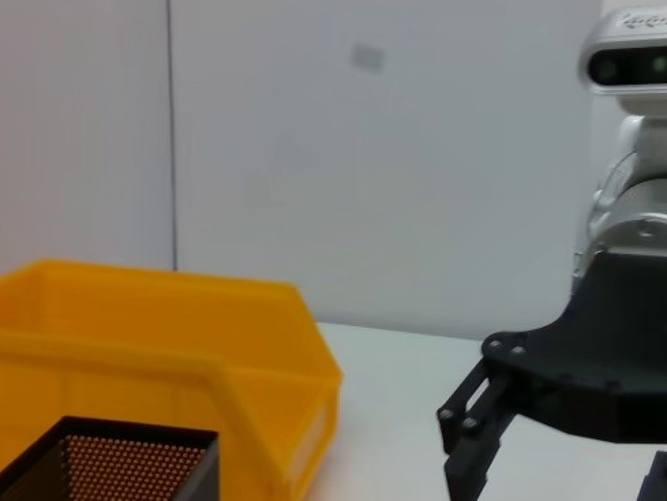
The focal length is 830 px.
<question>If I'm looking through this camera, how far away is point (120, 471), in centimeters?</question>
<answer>36.1 centimeters.</answer>
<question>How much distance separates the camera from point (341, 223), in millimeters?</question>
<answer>808 millimeters.</answer>
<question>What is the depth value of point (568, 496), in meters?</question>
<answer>0.517 meters.</answer>
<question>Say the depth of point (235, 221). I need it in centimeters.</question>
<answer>83.0 centimeters.</answer>
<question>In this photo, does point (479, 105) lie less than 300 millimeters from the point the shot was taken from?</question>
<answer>Nope.</answer>
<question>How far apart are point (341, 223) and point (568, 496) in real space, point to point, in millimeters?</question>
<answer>368 millimeters.</answer>
